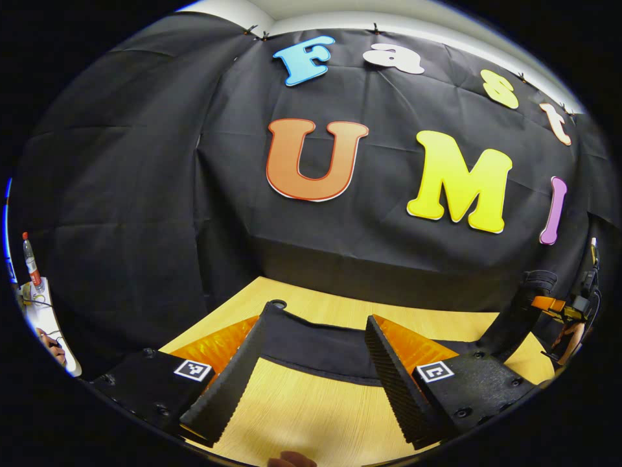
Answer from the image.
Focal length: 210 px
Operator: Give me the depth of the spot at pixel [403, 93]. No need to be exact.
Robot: 49 cm
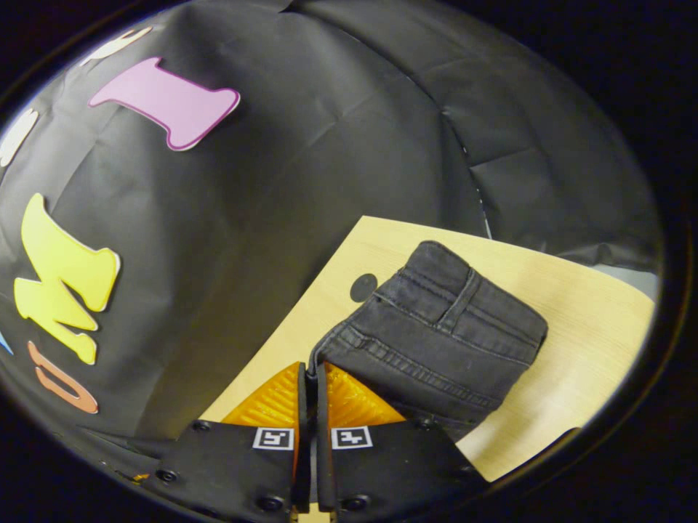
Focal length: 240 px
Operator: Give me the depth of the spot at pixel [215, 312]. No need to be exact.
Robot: 39 cm
